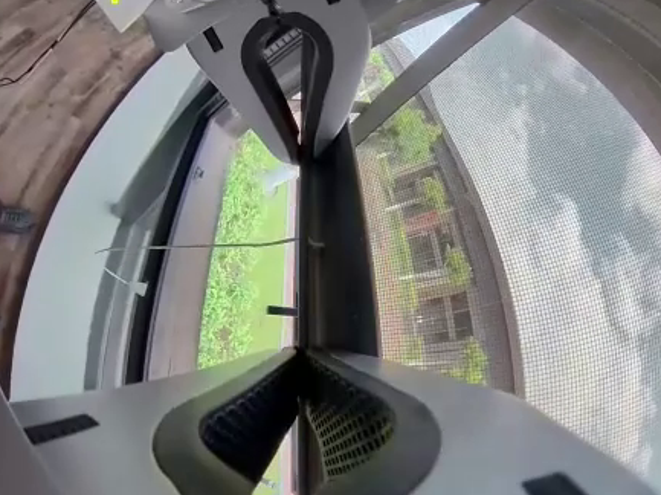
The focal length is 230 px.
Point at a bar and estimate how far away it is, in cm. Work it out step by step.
Position in the image: (339, 251)
Opposite edges: (301, 239), (367, 239)
Size in the image = 367 − 301 = 66 px
True size ≈ 3.9 cm
Depth = focal length × true size / size in the image = 230 × 3.9 / 66 = 13.6 cm
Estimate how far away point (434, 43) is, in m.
0.316
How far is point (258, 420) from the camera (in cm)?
7.0
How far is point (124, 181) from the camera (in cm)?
97.3
